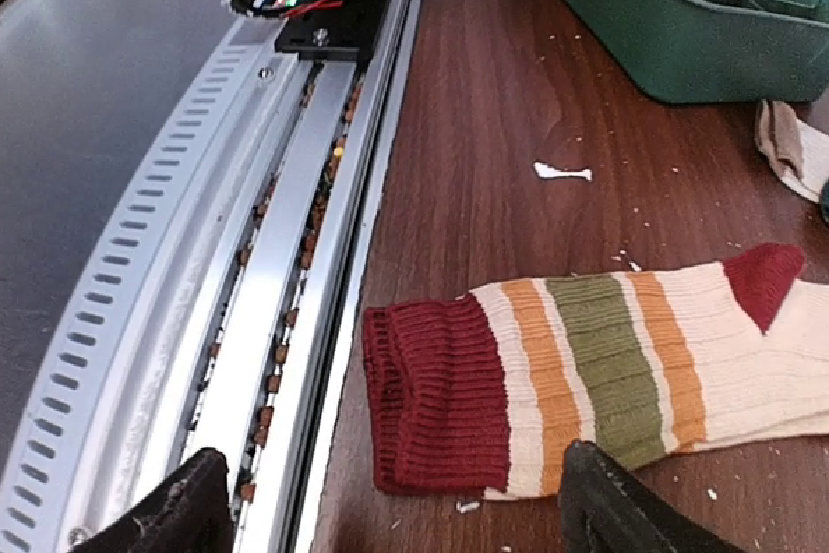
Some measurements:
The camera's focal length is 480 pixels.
The sideways and vertical offset from the gripper's axis to the white scrap at pixel 544,172 is 8.1 centimeters to the right and 1.5 centimeters up.
The approach depth from the fingertips to the striped sock at pixel 651,365 is about 6.3 centimeters.
I need to move sideways to line up with the striped sock at pixel 651,365, and the move is 10.1 centimeters to the right.
Looking down the gripper's axis, the fingertips are behind the white scrap at pixel 544,172 by 16.9 centimeters.
